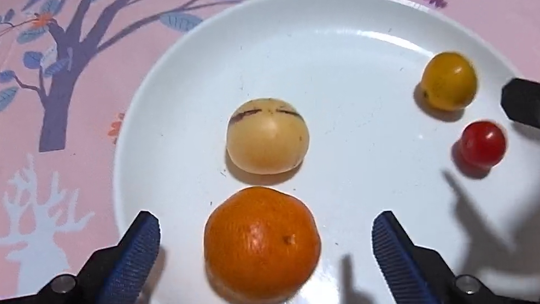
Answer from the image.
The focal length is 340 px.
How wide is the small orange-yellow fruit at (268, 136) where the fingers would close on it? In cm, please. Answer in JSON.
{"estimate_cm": 4.0}

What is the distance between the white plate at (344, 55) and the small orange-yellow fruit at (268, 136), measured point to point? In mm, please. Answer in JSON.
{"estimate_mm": 105}

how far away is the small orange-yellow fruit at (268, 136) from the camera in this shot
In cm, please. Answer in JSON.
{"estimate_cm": 15.5}

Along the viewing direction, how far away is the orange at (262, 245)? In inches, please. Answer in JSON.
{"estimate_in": 4.5}

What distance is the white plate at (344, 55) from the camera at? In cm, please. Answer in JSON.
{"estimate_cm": 22.6}

